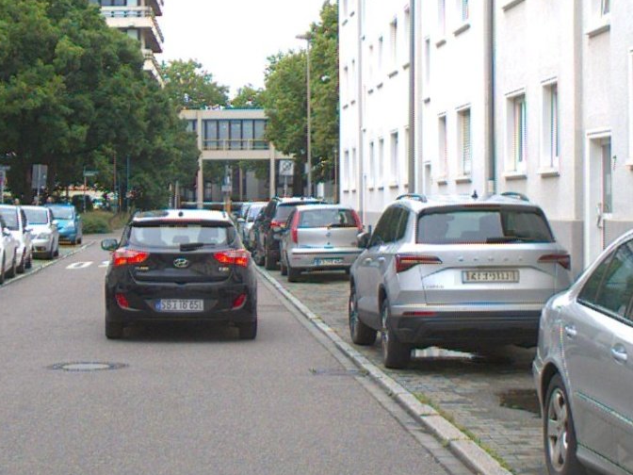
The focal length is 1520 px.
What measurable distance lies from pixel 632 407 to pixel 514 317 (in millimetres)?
6670

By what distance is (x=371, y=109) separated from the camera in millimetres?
50851

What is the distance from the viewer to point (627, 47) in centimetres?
2187

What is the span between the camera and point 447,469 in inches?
355

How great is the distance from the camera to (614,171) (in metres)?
22.5

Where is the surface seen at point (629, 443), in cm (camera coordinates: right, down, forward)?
(148, 93, 739)

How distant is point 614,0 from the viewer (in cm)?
2236

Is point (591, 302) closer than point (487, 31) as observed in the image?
Yes

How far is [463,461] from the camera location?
9404mm

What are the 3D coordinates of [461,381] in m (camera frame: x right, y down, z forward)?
(1.26, 1.20, 13.46)

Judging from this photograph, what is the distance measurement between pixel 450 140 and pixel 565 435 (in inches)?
1045

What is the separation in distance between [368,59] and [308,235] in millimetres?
21974

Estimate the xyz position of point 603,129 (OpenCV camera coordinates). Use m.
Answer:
(4.36, -1.58, 23.58)

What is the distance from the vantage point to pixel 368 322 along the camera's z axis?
17.2 m

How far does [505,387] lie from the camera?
12985mm

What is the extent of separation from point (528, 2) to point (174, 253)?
1280 cm

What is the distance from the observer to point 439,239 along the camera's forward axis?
14.1 metres

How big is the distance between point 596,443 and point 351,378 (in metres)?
5.83

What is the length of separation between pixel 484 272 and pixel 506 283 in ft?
0.71

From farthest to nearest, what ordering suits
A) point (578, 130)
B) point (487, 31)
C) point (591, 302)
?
1. point (487, 31)
2. point (578, 130)
3. point (591, 302)

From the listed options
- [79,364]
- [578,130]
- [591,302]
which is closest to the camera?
[591,302]

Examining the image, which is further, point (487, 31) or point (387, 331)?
point (487, 31)

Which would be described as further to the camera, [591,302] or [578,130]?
[578,130]
